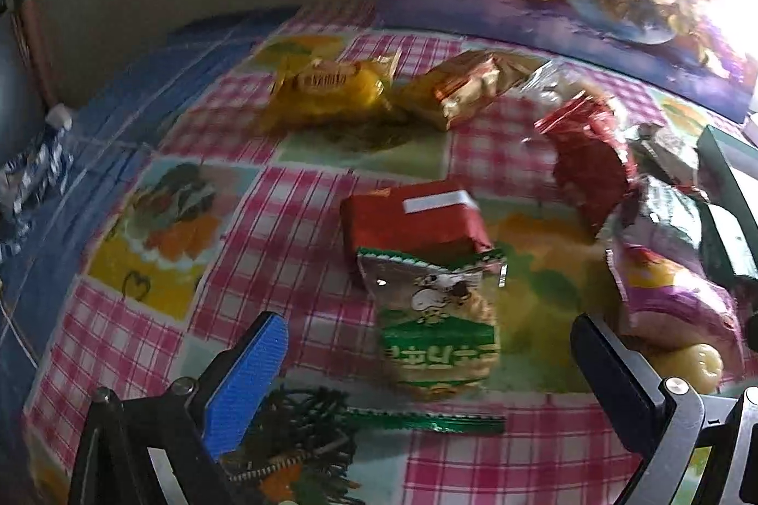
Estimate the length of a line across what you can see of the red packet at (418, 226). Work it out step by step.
Actual size ≈ 6.9 cm
Opposite edges: (343, 238), (482, 217)
Size in pixels = √((482 − 343)² + (238 − 217)²) = 141 px
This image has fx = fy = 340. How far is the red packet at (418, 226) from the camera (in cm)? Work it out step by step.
Distance from the camera = focal length × actual size / size in pixels = 340 × 6.9 / 141 = 16.6 cm
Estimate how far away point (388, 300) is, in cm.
12.8
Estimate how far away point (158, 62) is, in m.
0.340
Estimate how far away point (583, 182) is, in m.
0.193
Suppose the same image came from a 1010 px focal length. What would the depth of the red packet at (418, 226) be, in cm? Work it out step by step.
Distance from the camera = focal length × actual size / size in pixels = 1010 × 6.9 / 141 = 49.4 cm
